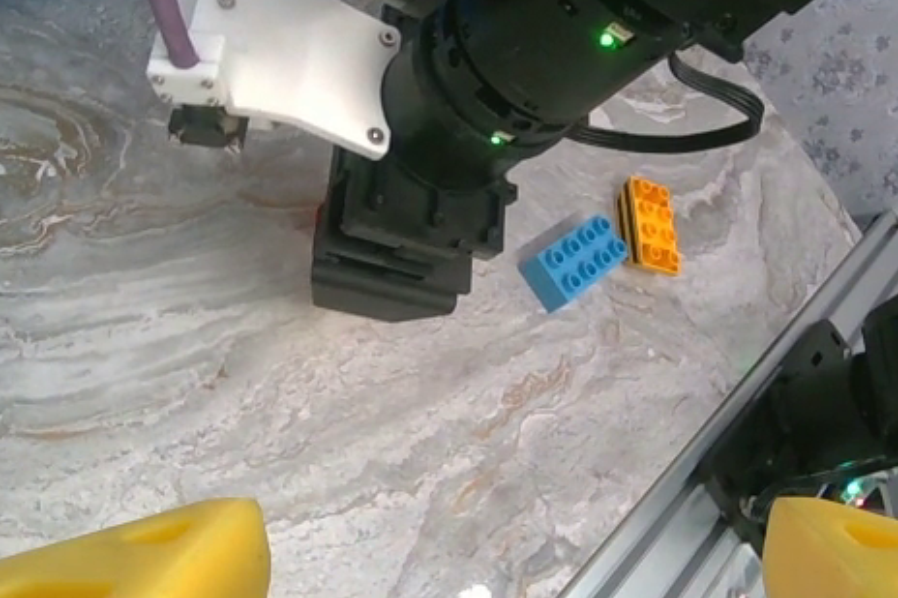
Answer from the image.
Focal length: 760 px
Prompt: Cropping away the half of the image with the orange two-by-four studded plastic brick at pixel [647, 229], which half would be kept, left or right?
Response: Left

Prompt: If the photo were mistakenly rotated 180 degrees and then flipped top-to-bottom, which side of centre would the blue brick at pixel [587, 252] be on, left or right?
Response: Left

